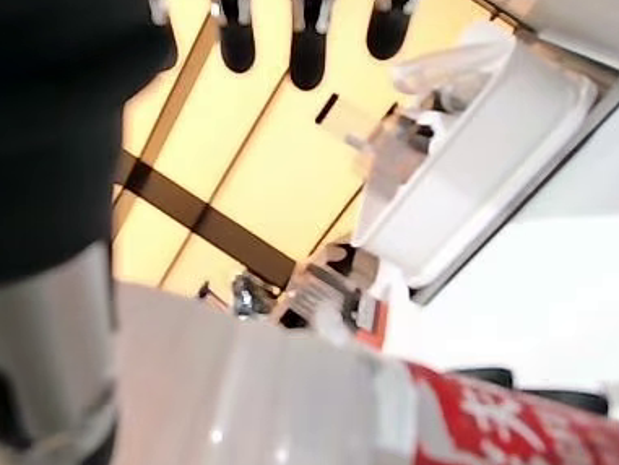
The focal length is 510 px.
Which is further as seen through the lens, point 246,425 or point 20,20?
point 246,425

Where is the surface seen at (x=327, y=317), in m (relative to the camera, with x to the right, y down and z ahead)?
(0.021, 0.108, 0.674)

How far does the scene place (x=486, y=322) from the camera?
0.455 meters

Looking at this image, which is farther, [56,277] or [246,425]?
[246,425]

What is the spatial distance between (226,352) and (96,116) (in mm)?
65

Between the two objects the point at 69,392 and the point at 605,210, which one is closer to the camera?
the point at 69,392

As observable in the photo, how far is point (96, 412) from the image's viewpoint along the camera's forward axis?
0.245 ft

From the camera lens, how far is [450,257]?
0.541 meters

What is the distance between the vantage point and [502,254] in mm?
491

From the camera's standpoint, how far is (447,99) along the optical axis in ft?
2.349

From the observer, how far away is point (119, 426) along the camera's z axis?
0.292 ft

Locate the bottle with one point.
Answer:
(280, 447)

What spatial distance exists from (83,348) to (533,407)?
0.096 metres

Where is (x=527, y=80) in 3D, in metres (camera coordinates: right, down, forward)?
(0.179, -0.128, 0.450)

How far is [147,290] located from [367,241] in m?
0.457

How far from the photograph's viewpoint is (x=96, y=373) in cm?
7.2

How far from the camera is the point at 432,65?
683mm
